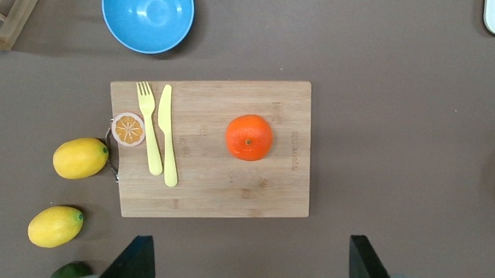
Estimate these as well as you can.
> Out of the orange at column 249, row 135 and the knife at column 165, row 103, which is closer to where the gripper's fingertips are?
orange
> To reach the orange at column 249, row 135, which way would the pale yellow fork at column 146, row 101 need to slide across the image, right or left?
right
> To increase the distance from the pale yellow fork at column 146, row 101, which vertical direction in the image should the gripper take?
down
